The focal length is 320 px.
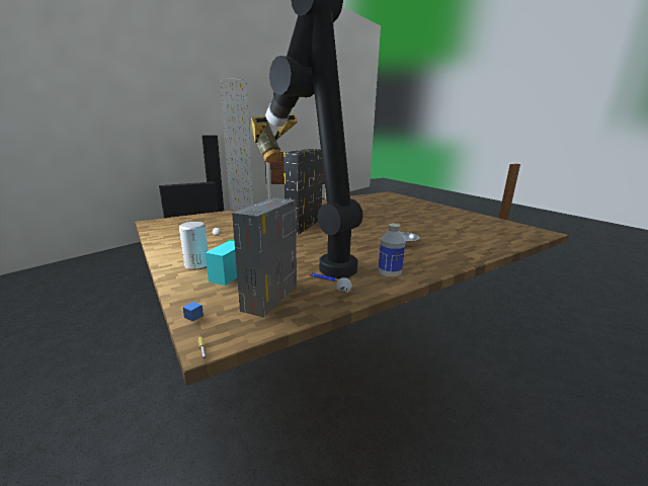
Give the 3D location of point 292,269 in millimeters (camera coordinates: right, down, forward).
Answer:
(-76, 64, 765)

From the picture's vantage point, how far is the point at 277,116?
864 millimetres

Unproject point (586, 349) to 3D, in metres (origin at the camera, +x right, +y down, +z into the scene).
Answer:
(1.292, 0.525, 1.569)

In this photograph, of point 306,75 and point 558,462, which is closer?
point 306,75

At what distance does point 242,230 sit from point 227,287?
0.235m

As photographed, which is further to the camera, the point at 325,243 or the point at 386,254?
the point at 325,243

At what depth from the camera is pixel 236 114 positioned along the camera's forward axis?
94.67 inches

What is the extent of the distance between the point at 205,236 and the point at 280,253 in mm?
290

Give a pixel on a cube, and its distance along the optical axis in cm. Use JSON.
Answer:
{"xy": [192, 311], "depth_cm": 64.2}

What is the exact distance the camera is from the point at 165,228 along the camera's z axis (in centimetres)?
122.5

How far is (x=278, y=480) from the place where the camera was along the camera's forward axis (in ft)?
3.155

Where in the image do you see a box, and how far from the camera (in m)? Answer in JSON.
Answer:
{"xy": [304, 184], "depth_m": 1.168}

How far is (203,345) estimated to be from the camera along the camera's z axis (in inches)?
22.32

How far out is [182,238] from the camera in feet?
2.787

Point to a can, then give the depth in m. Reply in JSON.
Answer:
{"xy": [193, 244], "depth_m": 0.851}

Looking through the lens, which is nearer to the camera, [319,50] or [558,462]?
[319,50]

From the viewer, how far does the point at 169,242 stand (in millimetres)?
1079

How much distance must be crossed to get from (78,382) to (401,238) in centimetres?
142.2

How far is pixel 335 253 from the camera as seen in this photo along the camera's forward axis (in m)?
0.847

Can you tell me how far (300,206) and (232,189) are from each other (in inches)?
61.64
